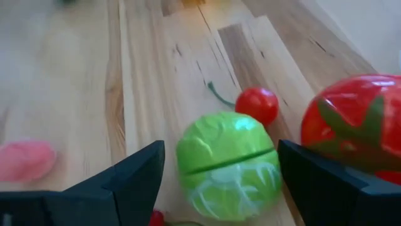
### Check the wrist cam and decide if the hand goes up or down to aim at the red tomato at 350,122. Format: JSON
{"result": "up"}

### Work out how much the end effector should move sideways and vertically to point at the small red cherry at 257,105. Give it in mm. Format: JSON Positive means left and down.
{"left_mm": -20, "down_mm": -20}

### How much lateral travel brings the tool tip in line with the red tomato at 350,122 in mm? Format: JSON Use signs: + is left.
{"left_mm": -46}

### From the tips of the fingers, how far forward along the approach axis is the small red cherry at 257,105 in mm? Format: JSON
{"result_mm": 12}

